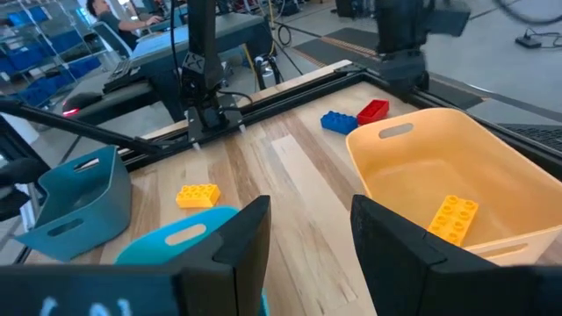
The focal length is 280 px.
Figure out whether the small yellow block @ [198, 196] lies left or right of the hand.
left
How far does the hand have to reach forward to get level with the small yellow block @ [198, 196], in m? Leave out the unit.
0.302
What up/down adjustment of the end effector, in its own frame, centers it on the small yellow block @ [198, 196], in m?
0.153 down
